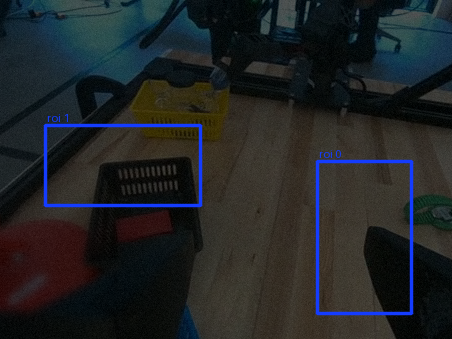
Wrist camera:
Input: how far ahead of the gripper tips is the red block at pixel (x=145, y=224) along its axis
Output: Approximately 0.251 m.
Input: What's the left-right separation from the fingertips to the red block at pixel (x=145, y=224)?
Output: 0.139 m left, roughly.
